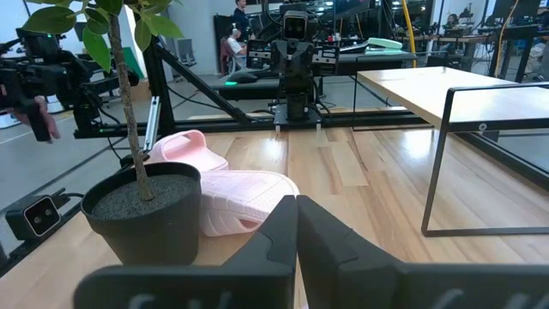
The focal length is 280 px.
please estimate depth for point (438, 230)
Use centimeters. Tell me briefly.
Somewhere near 34.4 cm.
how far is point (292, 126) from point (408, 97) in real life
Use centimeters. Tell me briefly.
I get 37.6 cm.
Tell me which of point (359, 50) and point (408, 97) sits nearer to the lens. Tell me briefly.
Point (408, 97) is nearer.
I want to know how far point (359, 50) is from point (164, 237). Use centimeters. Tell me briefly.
That's roughly 104.0 cm.
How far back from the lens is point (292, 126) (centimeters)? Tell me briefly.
Estimated at 73.1 cm.
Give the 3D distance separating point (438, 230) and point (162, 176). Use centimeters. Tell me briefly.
Close to 35.2 cm.
